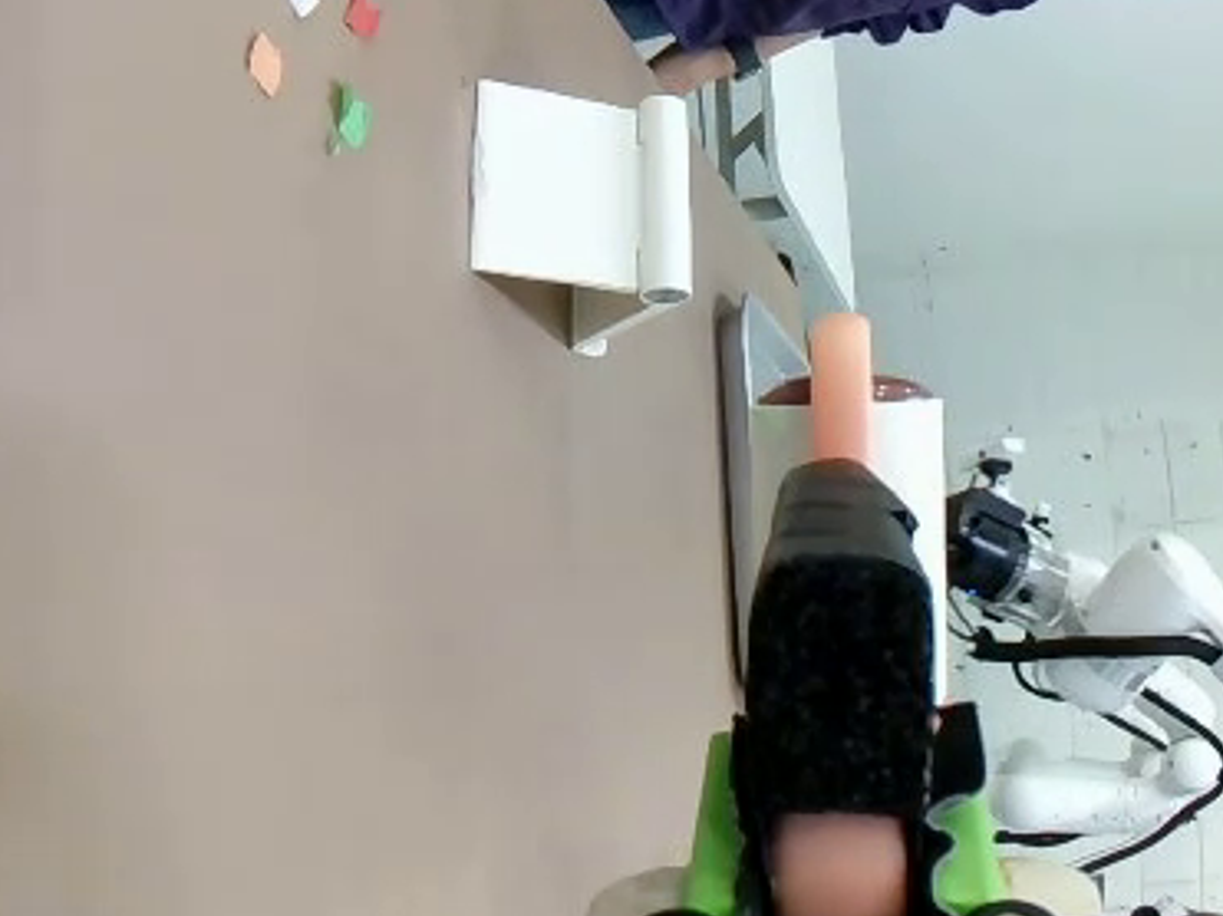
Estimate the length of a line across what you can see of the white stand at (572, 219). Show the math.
Real size ≈ 10.9 cm
Edges: (473, 219), (690, 219)
Size in the image = 690 − 473 = 217 px
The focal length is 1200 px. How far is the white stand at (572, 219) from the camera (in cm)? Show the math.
Distance from the camera = focal length × real size / size in the image = 1200 × 10.9 / 217 = 60.3 cm
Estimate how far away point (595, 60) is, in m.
0.76
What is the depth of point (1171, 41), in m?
3.17
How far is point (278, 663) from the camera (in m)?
0.37
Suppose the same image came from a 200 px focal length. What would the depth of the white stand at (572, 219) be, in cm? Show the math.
Distance from the camera = focal length × real size / size in the image = 200 × 10.9 / 217 = 10.0 cm
